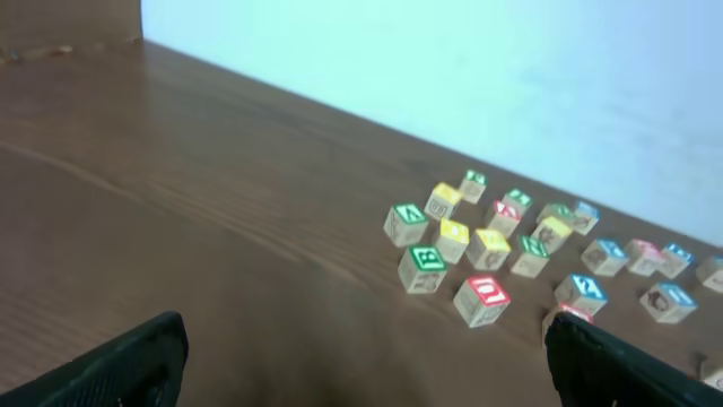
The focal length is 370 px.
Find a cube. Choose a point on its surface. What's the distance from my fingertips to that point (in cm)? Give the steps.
Where the fingertips would meet: pixel (360, 333), depth ≈ 9.5 cm
Cube: pixel (482, 300), depth ≈ 30.0 cm
Forward = object depth − fingertip depth = 30.0 − 9.5 = 20.5 cm
Right of the fingertips ≈ 9.9 cm
Down from the fingertips ≈ 4.5 cm
Total distance = √(forward² + right² + down²) = √(20.5² + 9.9² + 4.5²) = 23.2 cm
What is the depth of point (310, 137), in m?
0.509
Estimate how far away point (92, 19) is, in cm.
55.0
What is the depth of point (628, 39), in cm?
46.9
